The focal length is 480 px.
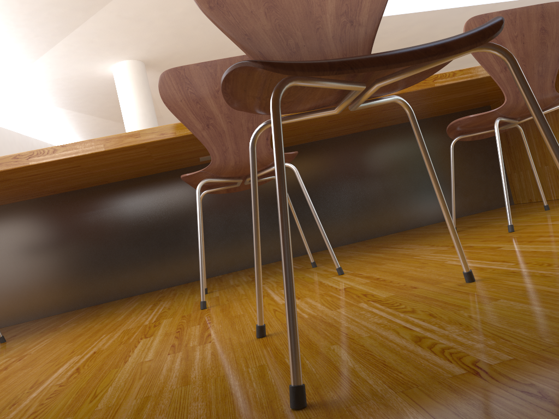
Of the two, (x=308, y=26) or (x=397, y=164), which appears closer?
(x=308, y=26)

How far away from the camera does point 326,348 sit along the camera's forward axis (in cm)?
69

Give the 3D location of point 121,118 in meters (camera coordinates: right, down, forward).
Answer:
(-2.81, -1.62, 8.60)

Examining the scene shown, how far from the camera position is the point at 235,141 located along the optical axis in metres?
1.43

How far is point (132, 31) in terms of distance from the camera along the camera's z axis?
563 centimetres

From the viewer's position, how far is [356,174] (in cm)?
251

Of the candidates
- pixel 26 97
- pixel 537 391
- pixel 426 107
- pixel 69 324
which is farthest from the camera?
pixel 26 97

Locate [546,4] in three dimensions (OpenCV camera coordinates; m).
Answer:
(0.86, -0.66, 1.57)

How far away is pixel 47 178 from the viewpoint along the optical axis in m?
1.87

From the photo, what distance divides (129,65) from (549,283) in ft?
20.8

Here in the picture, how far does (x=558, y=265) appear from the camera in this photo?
889mm

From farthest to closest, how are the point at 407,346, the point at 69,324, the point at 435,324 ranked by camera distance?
the point at 69,324 > the point at 435,324 > the point at 407,346

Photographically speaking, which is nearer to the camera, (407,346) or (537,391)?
(537,391)

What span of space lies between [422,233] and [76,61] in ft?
17.5

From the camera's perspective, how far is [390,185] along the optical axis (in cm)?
254

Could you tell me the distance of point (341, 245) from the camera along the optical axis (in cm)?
248

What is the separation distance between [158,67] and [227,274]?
17.0ft

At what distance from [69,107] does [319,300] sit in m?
7.39

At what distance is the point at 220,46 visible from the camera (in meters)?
6.58

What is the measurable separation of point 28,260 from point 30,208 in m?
0.25

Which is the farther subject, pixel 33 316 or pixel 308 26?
pixel 33 316

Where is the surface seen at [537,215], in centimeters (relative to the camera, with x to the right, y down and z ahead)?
(97, 2, 182)

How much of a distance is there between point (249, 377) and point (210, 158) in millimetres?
1713
